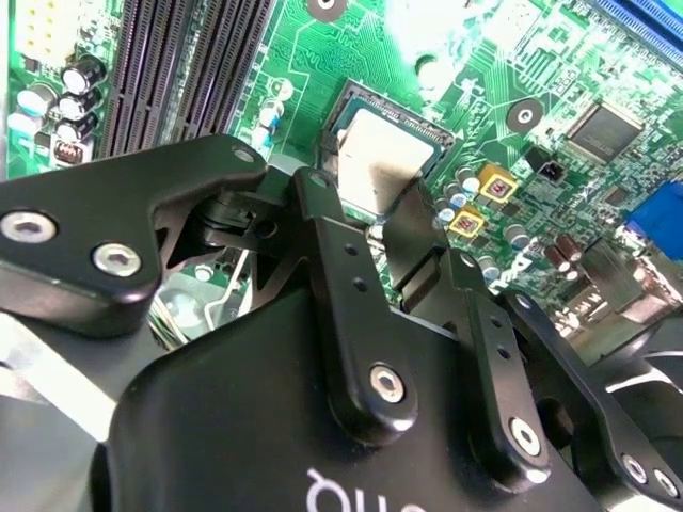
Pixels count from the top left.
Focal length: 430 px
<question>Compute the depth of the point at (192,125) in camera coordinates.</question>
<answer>about 139 mm</answer>
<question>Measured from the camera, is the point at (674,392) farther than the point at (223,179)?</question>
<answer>yes</answer>
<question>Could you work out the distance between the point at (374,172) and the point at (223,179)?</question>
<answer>about 64 mm</answer>
